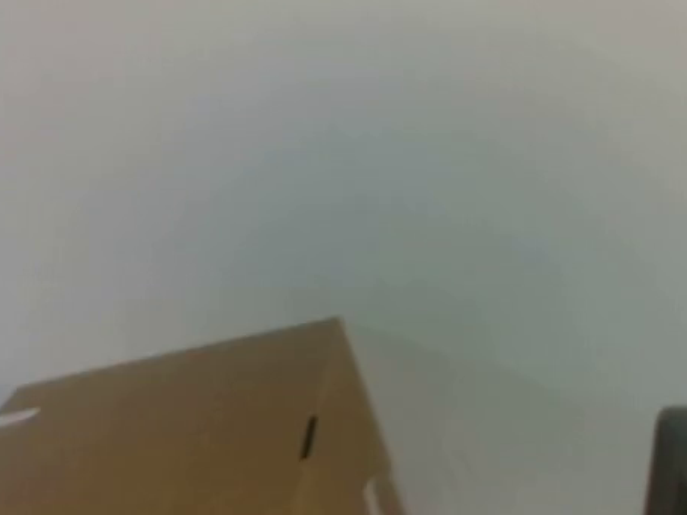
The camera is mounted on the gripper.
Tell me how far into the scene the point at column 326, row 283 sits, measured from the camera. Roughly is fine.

67 cm

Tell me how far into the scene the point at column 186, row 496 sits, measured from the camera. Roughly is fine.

53 cm

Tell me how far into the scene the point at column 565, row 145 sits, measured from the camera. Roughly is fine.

60 cm

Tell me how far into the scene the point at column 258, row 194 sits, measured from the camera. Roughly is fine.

64 cm

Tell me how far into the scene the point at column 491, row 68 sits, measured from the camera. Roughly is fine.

58 cm

